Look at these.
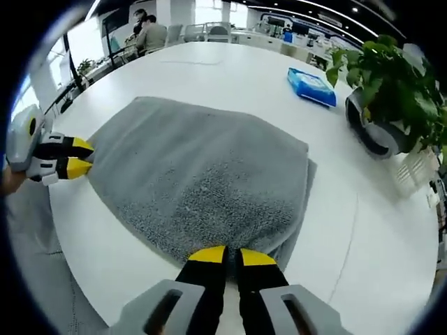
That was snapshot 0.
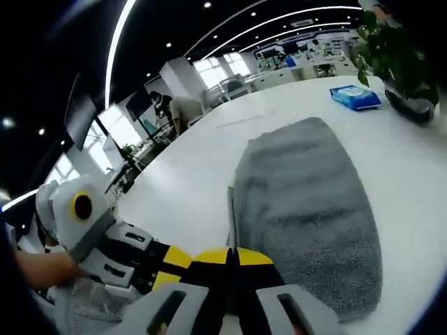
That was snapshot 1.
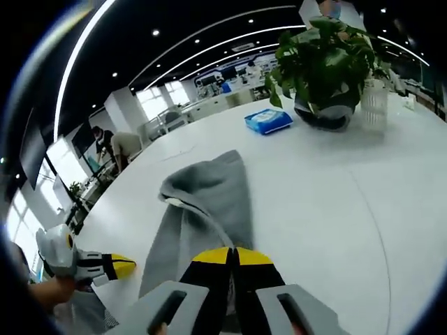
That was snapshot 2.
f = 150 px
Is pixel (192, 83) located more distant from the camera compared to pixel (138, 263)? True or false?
true

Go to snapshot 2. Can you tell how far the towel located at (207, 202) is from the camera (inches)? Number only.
9.4

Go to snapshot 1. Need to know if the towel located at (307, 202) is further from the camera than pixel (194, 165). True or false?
false

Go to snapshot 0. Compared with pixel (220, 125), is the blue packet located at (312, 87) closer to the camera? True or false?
false

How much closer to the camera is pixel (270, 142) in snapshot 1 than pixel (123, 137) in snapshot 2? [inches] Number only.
52.8

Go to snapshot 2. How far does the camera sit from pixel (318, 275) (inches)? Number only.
4.3

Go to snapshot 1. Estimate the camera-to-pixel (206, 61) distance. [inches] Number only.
171.2

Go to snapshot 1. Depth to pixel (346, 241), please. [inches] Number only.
4.1

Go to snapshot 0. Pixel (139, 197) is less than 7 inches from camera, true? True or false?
true

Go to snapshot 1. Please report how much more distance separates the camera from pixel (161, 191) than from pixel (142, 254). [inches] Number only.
12.6

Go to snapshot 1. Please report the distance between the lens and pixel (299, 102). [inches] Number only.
17.7

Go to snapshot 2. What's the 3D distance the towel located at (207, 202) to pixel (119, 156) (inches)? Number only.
84.5

